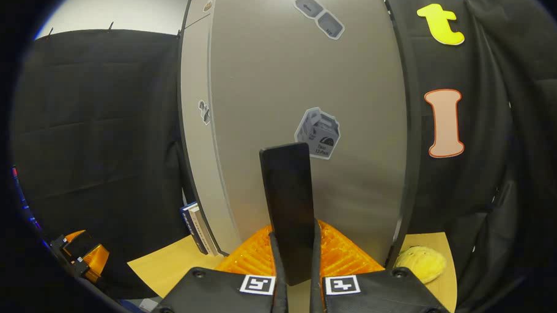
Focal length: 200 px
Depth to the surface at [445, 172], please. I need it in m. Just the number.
0.231
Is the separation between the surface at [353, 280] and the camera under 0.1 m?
yes
